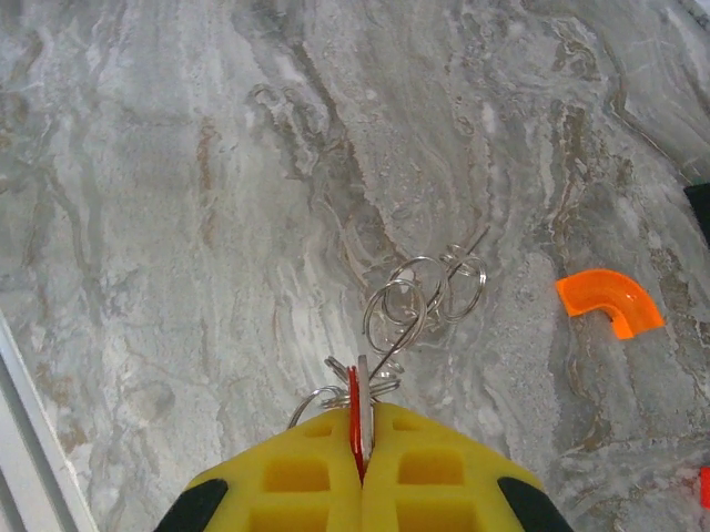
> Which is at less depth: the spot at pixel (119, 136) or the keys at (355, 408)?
The keys at (355, 408).
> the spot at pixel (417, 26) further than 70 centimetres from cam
No.
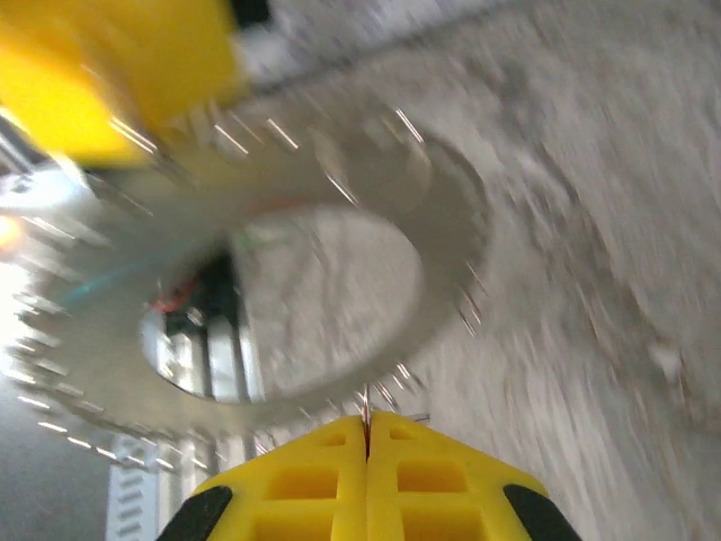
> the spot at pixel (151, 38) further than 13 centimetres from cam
No.
